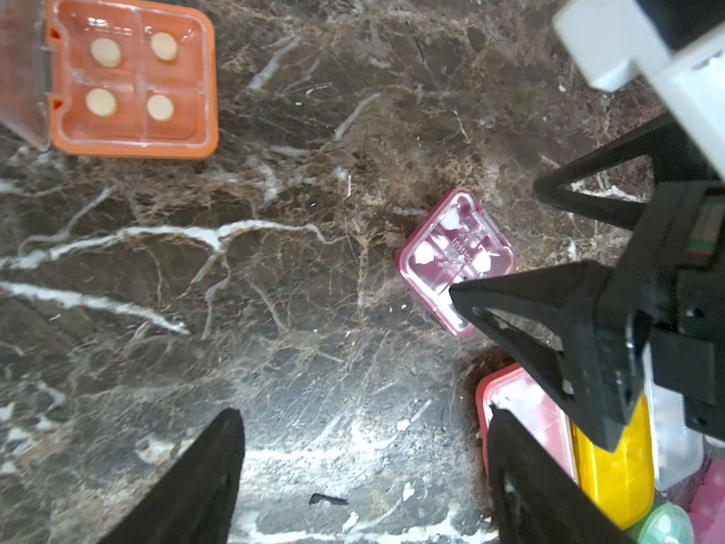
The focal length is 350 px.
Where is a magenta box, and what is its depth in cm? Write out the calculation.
Position in the image: (457, 247)
Edge pixels: (425, 303), (493, 221)
Size in pixels = √((493 - 425)² + (303 - 221)²) = 107 px
Physical size ≈ 6.9 cm
Depth = focal length × physical size / size in pixels = 350 × 6.9 / 107 = 22.6 cm
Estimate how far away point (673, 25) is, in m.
0.09
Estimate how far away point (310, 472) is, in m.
0.20
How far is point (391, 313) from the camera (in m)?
0.22
